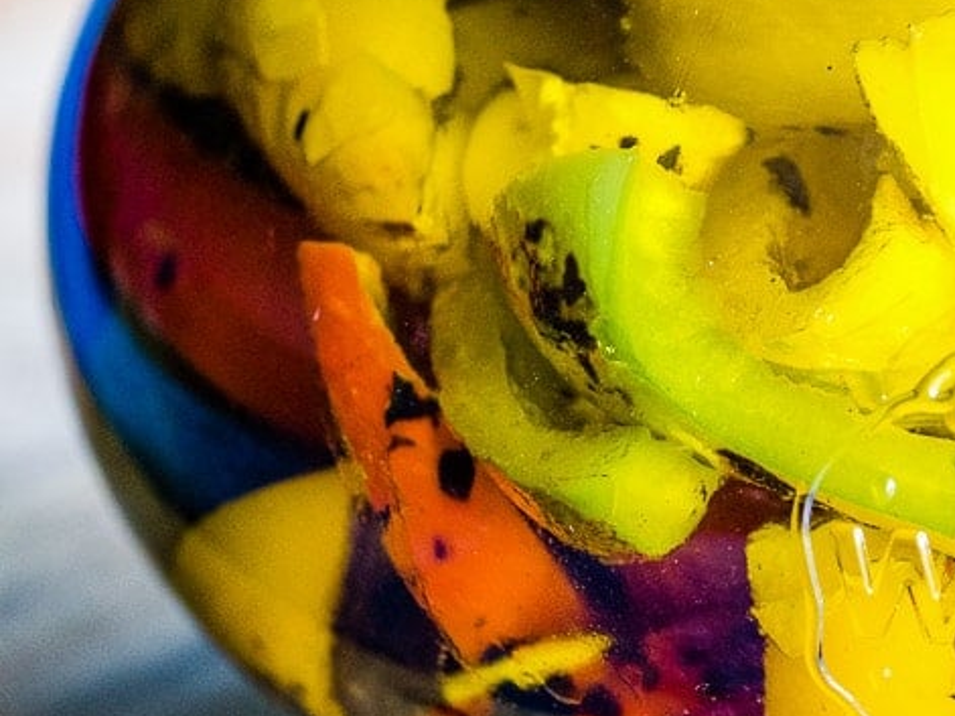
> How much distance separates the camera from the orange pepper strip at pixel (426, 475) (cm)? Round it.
21
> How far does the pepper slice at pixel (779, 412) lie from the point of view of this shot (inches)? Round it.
8
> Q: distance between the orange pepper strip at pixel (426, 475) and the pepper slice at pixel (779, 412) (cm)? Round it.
2
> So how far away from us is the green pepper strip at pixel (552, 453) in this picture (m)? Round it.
0.20
